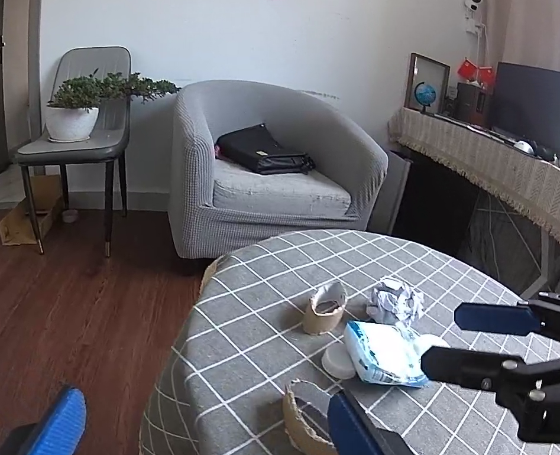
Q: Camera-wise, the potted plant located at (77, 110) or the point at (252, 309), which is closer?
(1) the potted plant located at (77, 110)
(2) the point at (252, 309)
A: (2) the point at (252, 309)
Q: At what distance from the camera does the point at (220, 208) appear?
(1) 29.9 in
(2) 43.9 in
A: (2) 43.9 in
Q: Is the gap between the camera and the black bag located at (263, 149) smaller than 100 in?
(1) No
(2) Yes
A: (2) Yes
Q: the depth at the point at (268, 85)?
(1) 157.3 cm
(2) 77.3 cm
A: (1) 157.3 cm
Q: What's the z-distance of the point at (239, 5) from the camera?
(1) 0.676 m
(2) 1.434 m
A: (2) 1.434 m
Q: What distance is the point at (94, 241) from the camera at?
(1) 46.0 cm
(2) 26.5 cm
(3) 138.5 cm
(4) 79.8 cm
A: (3) 138.5 cm
